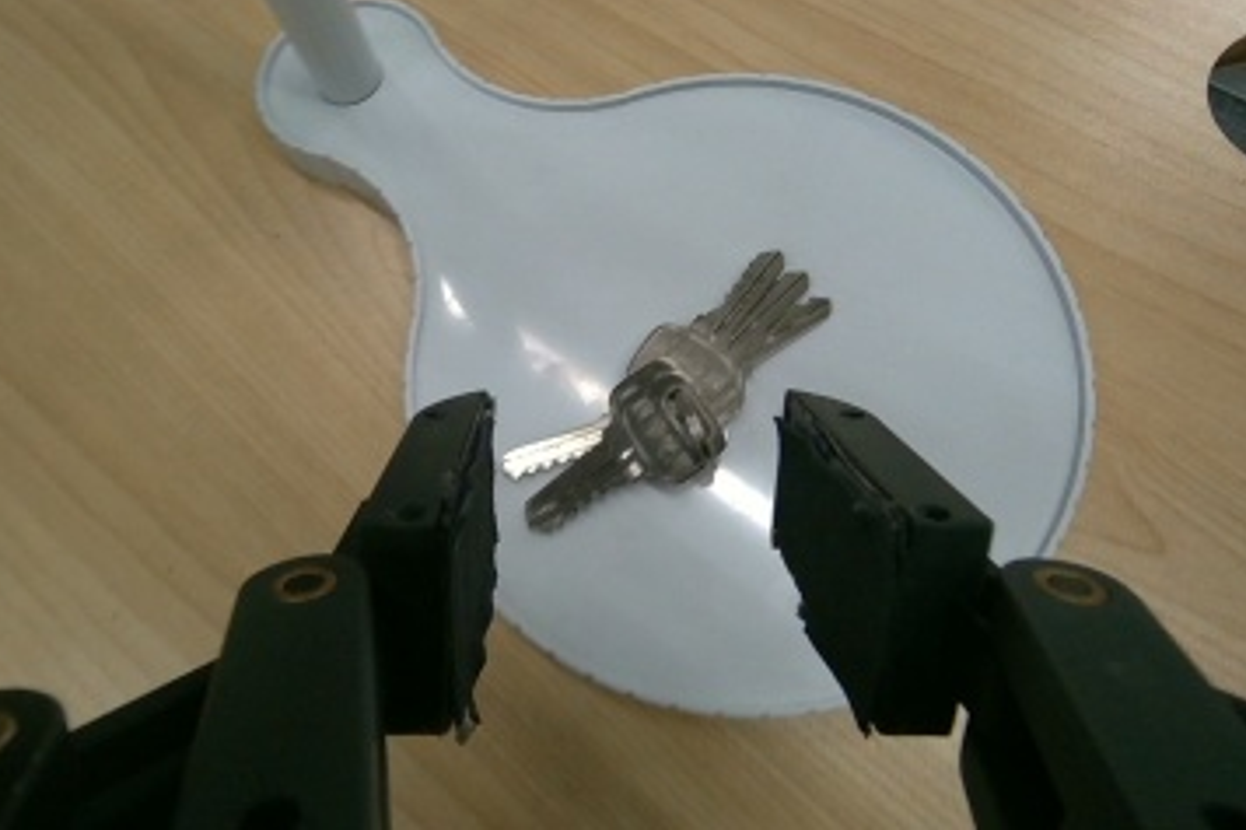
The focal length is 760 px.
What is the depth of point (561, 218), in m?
0.210
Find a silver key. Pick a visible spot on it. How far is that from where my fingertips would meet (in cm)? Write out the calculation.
Where the fingertips would meet: at (633, 453), depth: about 11.2 cm
Silver key: at (663, 439), depth: about 18.1 cm
Forward = object depth - fingertip depth = 18.1 - 11.2 = 6.9 cm
Right of the fingertips: about 1.3 cm
Down from the fingertips: about 0.1 cm
Total distance = sqrt(forward^2 + right^2 + down^2) = sqrt(6.9^2 + 1.3^2 + 0.1^2) = 7.0 cm
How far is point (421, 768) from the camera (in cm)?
18.7
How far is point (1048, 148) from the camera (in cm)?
21.2
